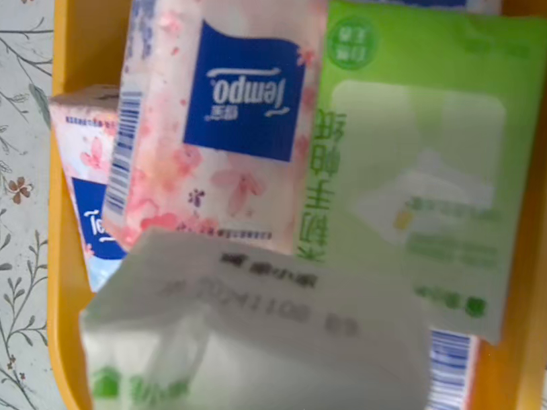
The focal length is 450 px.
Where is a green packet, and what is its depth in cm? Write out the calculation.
Pixel: (430, 78)
Edge pixels: (312, 144), (525, 182)
Span in the image = √((525 − 312)² + (182 − 144)²) = 216 px
Actual span ≈ 5.0 cm
Distance from the camera = focal length × actual span / span in the image = 450 × 5.0 / 216 = 10.4 cm
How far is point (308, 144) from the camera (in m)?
0.124
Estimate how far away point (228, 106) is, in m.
0.113
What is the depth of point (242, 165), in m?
0.117
